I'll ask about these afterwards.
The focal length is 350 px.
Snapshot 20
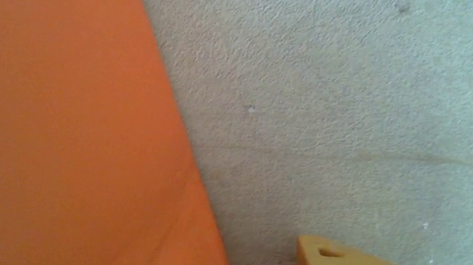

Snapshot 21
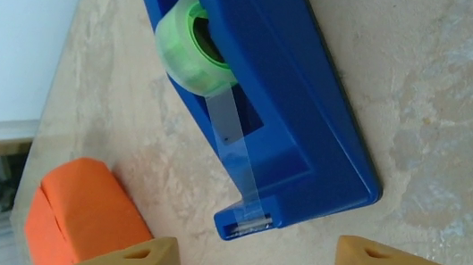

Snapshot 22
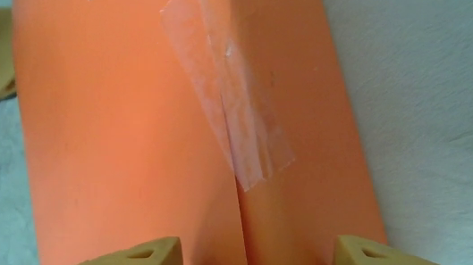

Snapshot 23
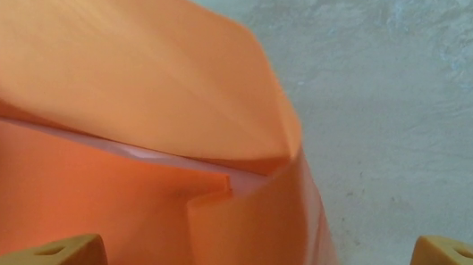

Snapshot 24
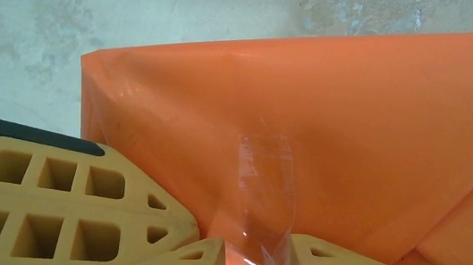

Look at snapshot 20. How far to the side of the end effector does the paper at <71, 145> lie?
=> 38 mm left
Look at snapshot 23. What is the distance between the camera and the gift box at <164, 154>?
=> around 113 mm
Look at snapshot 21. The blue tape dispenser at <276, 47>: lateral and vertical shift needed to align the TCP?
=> 7 mm right, 32 mm up
